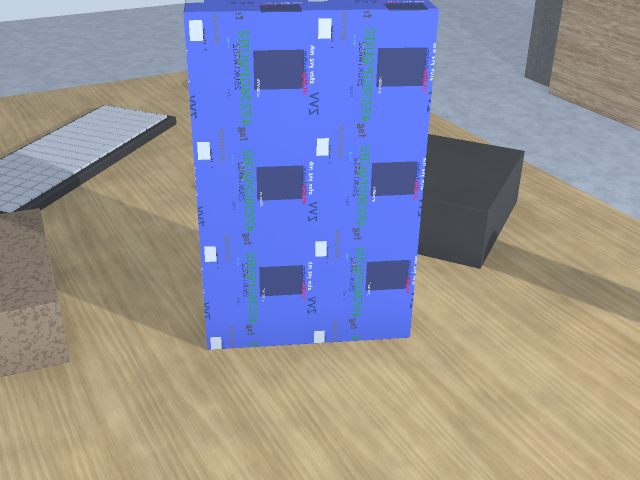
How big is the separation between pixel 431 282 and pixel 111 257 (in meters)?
0.34

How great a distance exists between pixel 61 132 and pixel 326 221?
60.0 centimetres

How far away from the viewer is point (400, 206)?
2.099 feet

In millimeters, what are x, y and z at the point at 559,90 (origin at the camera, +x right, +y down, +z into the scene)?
(1142, -713, 3678)

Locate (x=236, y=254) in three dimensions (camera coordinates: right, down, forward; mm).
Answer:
(-70, 12, 644)

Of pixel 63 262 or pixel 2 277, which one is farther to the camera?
pixel 63 262

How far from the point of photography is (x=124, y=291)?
76.9cm

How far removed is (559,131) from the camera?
3308 mm

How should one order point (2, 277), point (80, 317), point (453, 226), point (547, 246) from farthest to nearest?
point (547, 246), point (453, 226), point (80, 317), point (2, 277)

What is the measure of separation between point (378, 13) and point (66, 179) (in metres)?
0.55

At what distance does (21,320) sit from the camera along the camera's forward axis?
2.081ft

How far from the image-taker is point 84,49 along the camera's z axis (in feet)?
14.09

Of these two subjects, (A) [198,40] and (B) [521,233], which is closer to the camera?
(A) [198,40]

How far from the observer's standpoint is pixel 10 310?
628mm

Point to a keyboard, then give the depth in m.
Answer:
(74, 155), 1.020 m

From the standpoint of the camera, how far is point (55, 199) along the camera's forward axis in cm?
93.7

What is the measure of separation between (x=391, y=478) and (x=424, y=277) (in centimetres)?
28.1

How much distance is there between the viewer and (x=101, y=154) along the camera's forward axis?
3.360 ft
